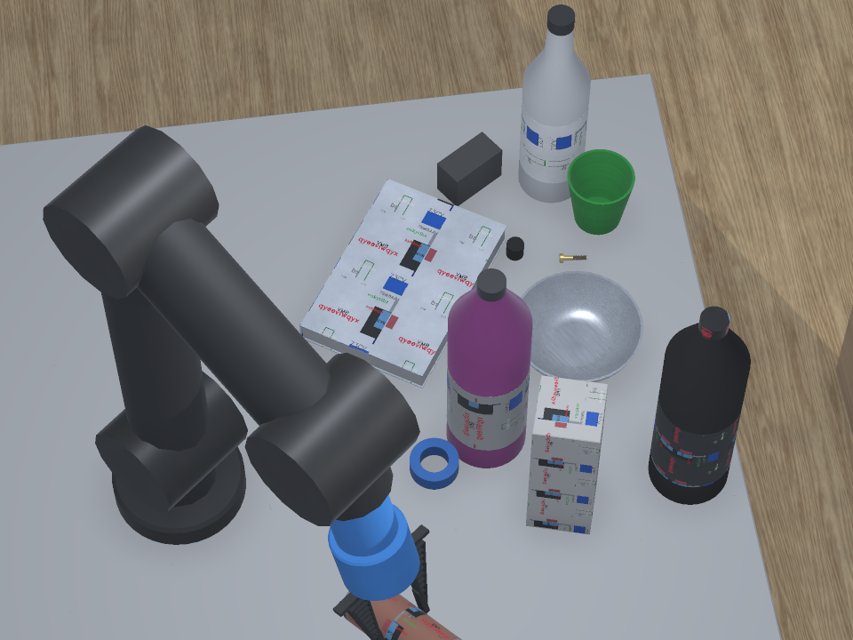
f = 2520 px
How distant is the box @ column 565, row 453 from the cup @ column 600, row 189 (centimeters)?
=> 47 cm
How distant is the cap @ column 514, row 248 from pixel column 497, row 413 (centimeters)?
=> 30 cm
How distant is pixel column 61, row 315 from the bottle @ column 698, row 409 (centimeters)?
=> 77 cm
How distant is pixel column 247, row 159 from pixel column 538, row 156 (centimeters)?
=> 36 cm
